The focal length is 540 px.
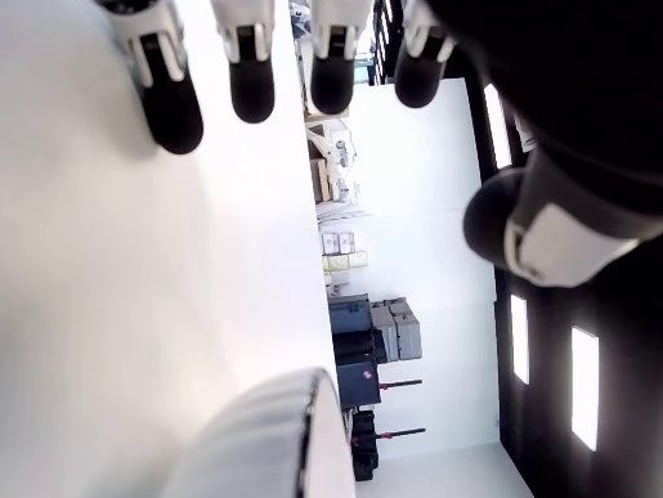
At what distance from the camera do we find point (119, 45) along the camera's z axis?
115 millimetres

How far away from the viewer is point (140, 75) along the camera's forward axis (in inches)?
4.81

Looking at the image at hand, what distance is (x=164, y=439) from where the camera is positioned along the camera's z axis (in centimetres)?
12.1

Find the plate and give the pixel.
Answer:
[250,466]

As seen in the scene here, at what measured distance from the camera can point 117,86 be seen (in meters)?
0.115

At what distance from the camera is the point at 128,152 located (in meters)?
0.121
